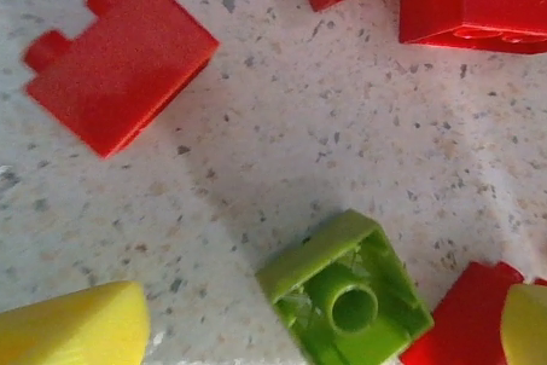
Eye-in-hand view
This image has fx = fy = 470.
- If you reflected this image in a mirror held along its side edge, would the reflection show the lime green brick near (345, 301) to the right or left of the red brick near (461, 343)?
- right
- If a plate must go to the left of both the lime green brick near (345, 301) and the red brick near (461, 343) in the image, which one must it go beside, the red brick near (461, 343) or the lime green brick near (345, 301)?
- the lime green brick
